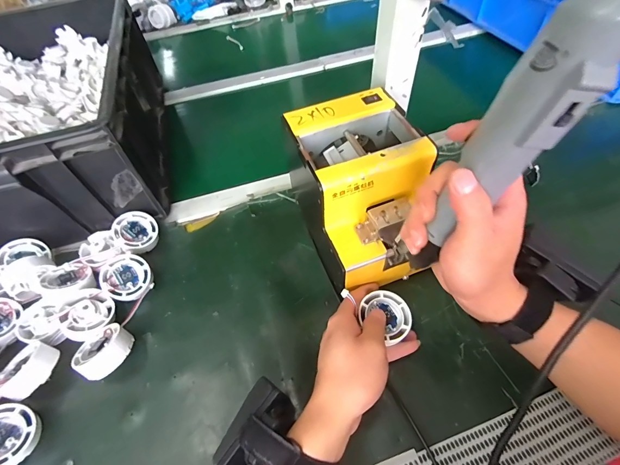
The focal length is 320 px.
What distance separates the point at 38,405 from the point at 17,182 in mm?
241

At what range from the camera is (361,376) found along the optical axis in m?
0.255

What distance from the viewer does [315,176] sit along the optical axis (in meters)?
0.300

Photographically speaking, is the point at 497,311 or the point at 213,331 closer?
the point at 497,311

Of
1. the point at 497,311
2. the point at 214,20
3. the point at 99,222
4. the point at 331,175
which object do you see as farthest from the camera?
the point at 214,20

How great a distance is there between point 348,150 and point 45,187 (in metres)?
0.364

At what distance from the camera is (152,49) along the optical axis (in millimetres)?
938

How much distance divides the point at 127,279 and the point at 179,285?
0.197 ft

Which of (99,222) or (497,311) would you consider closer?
(497,311)

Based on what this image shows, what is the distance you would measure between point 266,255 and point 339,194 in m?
0.161

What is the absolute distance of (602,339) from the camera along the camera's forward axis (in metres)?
0.246

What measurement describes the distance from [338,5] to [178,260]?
3.069 ft

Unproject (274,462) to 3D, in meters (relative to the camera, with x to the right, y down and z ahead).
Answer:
(-0.025, 0.165, 0.226)

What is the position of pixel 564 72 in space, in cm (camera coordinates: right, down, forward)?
(11.3, -7.1, 14.0)

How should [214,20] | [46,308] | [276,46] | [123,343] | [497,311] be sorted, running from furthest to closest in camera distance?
1. [276,46]
2. [214,20]
3. [46,308]
4. [123,343]
5. [497,311]

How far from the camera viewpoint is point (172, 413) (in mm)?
321

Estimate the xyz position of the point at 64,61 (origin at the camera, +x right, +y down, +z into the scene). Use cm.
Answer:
(-47.1, -32.9, 60.4)

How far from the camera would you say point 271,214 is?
465 millimetres

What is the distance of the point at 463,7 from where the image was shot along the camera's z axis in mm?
794

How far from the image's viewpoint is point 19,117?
0.511 metres

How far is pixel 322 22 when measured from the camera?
101.9 centimetres

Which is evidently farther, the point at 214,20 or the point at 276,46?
the point at 276,46

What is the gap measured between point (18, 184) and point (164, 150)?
25.8cm
